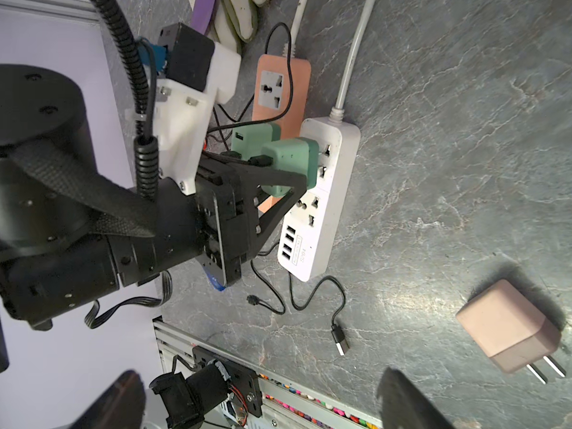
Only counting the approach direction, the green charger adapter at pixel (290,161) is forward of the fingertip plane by 19 cm.
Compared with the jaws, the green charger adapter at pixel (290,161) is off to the right.
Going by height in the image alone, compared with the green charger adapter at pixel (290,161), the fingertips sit lower.
